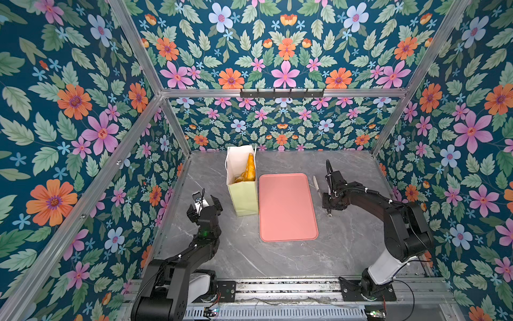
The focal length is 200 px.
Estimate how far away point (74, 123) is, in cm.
56.7
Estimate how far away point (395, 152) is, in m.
1.07
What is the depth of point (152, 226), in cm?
93.4
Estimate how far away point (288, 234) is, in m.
0.90
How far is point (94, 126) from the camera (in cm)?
62.9
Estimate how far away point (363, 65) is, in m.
0.86
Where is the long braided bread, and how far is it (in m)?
(249, 174), 0.893 m
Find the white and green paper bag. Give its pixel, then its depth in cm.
(244, 195), 83.4 cm
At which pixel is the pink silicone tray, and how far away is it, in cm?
(287, 211), 97.2 cm
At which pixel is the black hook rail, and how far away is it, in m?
(257, 94), 0.940 m
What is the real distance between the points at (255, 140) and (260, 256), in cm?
66.4
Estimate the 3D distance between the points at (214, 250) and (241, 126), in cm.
70.0
